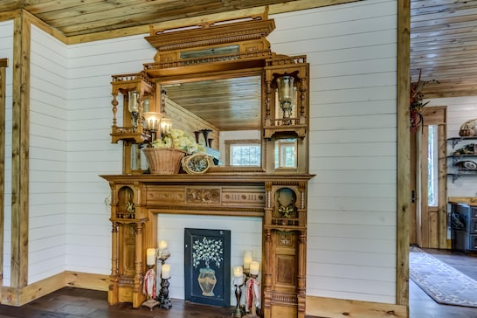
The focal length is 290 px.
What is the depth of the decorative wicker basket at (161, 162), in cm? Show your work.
Edges: (143, 152), (185, 153)
True size ≈ 38.9 cm
Apparent size = √((185 − 143)² + (153 − 152)²) = 42 px
Distance from the camera = focal length × true size / apparent size = 290 × 38.9 / 42 = 268.6 cm
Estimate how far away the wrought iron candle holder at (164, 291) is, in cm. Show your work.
Edges: (162, 278), (165, 309)
True size ≈ 29.7 cm
Apparent size = √((165 − 162)² + (309 − 278)²) = 31 px
Distance from the camera = focal length × true size / apparent size = 290 × 29.7 / 31 = 277.8 cm
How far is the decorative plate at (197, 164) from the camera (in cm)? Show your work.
Edges: (181, 163), (213, 163)
True size ≈ 29.6 cm
Apparent size = 213 − 181 = 32 px
Distance from the camera = focal length × true size / apparent size = 290 × 29.6 / 32 = 268.2 cm
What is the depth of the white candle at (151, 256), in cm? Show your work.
Edges: (151, 247), (151, 266)
True size ≈ 17.6 cm
Apparent size = 266 − 247 = 19 px
Distance from the camera = focal length × true size / apparent size = 290 × 17.6 / 19 = 268.6 cm
